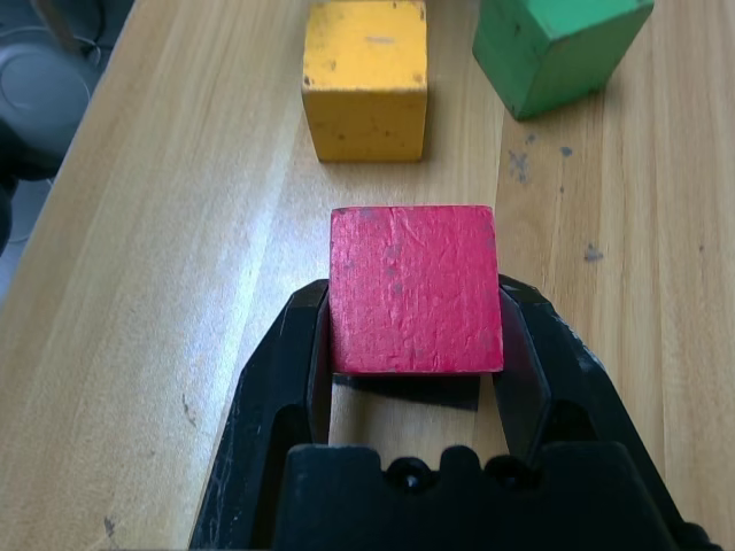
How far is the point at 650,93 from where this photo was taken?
0.179 metres

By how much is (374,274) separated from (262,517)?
0.059 m

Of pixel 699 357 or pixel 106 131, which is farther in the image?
pixel 106 131

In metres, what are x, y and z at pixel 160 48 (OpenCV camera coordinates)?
(-0.087, -0.098, 0.194)

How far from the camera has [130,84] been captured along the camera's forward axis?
0.189 m

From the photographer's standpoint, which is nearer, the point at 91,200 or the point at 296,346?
the point at 296,346

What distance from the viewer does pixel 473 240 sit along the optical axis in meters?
0.109

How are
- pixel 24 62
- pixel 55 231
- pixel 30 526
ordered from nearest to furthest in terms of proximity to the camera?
pixel 30 526 → pixel 55 231 → pixel 24 62

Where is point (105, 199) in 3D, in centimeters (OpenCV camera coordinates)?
(-9.8, -2.9, 17.1)

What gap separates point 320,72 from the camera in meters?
0.141

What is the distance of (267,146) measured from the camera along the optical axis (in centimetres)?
17.6

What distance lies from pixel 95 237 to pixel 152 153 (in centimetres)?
3.9

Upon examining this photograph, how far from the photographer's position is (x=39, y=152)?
13.51 inches

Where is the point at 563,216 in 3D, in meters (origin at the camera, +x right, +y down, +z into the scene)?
(0.072, -0.021, 0.162)

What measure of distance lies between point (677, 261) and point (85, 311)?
205mm

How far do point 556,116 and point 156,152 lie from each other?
0.157 metres

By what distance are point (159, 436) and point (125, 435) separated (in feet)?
0.035

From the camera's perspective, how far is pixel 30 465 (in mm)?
139

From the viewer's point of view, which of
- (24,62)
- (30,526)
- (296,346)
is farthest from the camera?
(24,62)

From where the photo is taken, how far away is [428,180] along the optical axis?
0.554 ft

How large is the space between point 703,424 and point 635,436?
0.300ft

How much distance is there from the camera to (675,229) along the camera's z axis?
159 mm

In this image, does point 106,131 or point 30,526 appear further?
point 106,131
